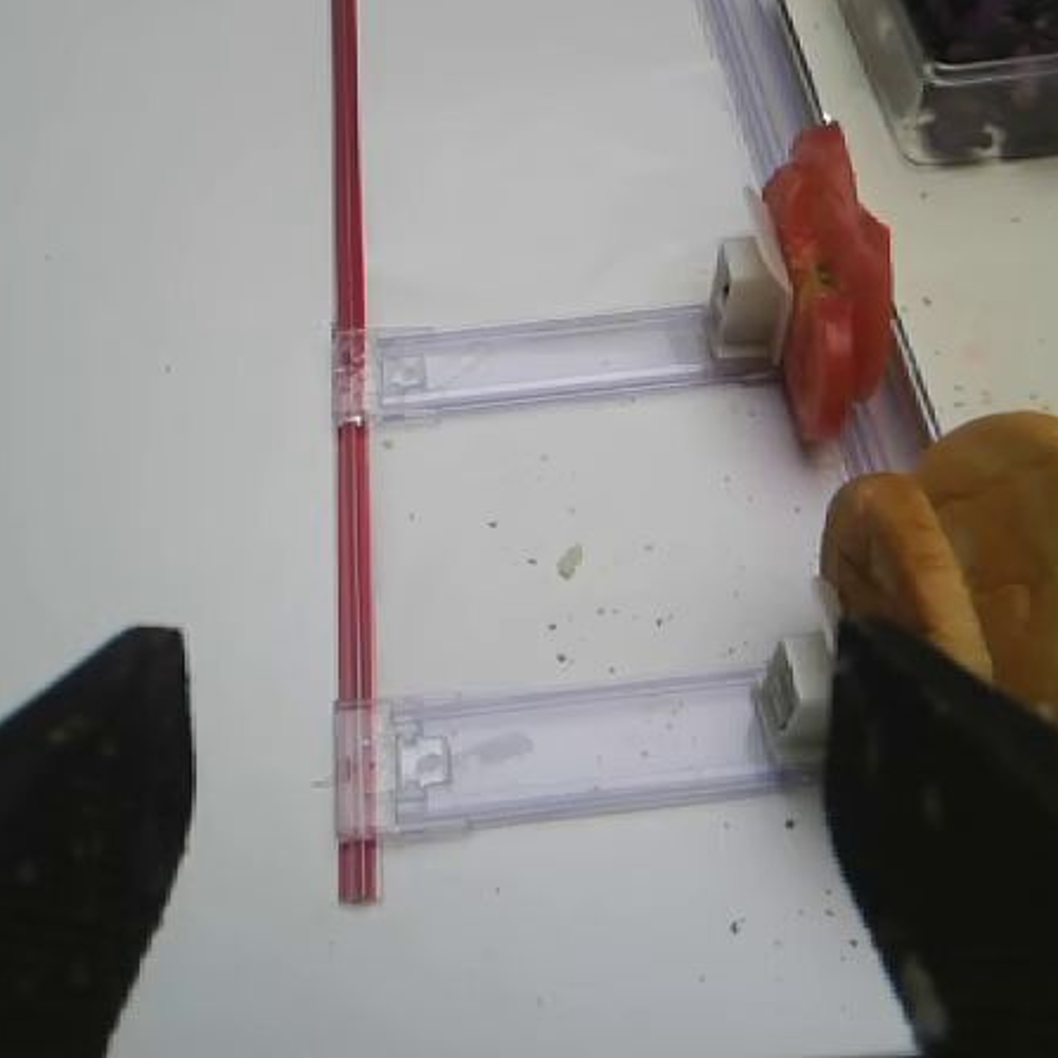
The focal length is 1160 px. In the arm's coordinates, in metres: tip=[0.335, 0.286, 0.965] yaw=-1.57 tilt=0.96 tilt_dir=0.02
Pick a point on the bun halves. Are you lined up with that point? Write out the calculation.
Bun halves: at (997, 576)
Spot straight below the gripper: (521, 1001)
Gap right in the picture ≈ 0.118 m
Gap up in the picture ≈ 0.084 m
Picture right, in the arm's axes = (cos(yaw), sin(yaw)) = (cos(-1.57), sin(-1.57)) = (0.001, -1.000)
Picture up, in the arm's axes = (-sin(yaw), cos(yaw)) = (1.000, 0.001)
Move = gap right × picture right + gap up × picture up = 0.118 × (0.001, -1.000) + 0.084 × (1.000, 0.001) = (0.084, -0.118) m
Goal = tip + move = (0.335, 0.286) + (0.084, -0.118) = (0.419, 0.168) m
Length of the move = √(0.084² + (-0.118)²) = 0.145 m
Lined up (within 0.02 m)? 0.145 ≥ 0.02, so no
